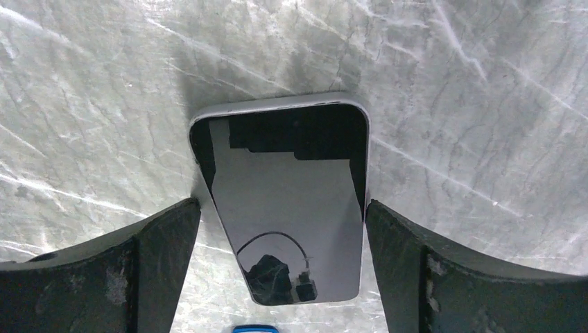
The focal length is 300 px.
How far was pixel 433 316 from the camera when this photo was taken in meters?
0.077

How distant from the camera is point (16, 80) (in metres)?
0.111

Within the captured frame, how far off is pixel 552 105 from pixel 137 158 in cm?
17.8

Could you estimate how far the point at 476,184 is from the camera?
5.81 inches

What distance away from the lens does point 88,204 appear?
0.493ft

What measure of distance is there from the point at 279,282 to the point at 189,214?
7.7cm

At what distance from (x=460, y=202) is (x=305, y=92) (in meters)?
0.102

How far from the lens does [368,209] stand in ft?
0.464

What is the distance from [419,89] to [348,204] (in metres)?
0.059

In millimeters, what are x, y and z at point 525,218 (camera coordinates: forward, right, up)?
(164, 128, -27)

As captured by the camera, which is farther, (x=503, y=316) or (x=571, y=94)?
(x=571, y=94)

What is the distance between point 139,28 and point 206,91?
0.097 feet

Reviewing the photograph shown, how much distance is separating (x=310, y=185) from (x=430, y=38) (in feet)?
0.241

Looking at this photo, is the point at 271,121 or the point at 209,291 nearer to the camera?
the point at 271,121

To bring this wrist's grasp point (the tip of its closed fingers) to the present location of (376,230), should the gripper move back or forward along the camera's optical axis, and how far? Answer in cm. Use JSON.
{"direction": "back", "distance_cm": 2.2}

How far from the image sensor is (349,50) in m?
0.107

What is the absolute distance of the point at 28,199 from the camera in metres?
0.147

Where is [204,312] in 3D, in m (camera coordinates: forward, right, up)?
(0.219, -0.065, -0.106)

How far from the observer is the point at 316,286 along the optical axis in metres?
0.185

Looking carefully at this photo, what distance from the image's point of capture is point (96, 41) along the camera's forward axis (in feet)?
0.338

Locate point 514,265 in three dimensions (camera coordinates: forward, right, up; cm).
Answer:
(7.2, 5.4, -2.4)

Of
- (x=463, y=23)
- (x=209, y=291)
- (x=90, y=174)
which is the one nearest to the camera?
(x=463, y=23)

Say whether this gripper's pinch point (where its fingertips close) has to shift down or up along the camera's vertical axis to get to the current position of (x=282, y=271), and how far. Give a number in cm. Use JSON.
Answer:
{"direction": "down", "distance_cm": 4.3}

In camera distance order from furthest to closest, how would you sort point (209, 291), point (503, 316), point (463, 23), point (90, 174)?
point (209, 291)
point (90, 174)
point (463, 23)
point (503, 316)

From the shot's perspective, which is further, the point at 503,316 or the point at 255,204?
the point at 255,204

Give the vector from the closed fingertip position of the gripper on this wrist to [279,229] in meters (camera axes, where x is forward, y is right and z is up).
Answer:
(0.003, -0.001, -0.014)

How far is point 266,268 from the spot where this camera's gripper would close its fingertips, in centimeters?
4.7
